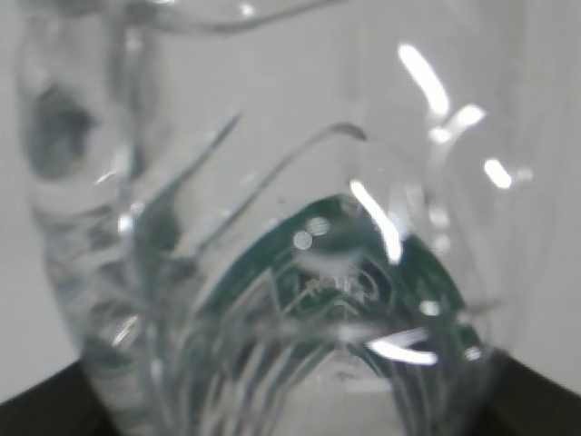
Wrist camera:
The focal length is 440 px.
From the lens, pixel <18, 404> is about 6.5 cm away.
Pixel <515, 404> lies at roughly 6.6 cm from the camera.
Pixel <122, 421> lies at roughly 6.7 cm from the camera.
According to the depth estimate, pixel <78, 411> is 6.3 cm from the camera.
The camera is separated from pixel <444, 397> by 8.1 cm.
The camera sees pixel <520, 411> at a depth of 6.4 cm.
